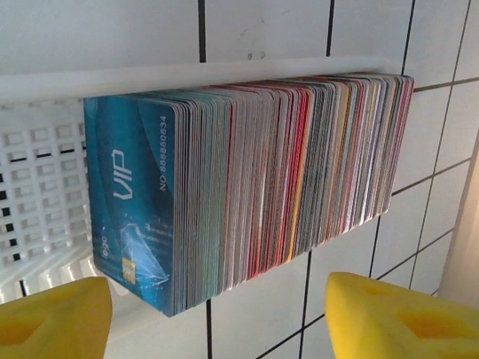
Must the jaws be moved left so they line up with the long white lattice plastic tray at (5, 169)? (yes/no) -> Yes
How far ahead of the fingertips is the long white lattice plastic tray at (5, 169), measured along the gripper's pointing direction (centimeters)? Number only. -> 5.4
